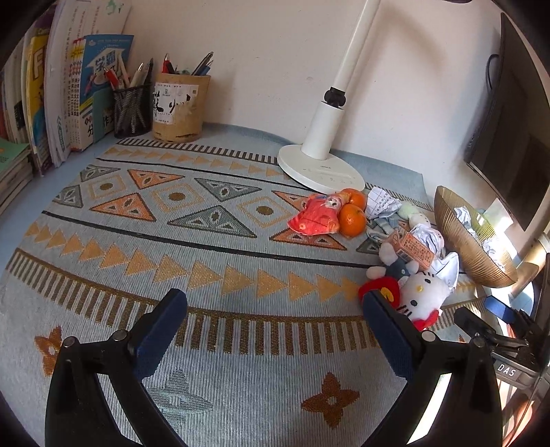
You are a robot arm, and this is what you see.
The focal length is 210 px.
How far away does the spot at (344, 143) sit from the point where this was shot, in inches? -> Around 16.4 inches.
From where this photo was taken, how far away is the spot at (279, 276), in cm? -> Around 17.5 centimeters.
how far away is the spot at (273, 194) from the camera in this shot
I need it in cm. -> Around 26.4 centimeters.
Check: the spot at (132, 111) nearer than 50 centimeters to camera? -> Yes.
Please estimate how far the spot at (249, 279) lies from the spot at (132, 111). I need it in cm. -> Around 36.7 centimeters.
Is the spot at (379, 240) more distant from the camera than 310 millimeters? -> No.
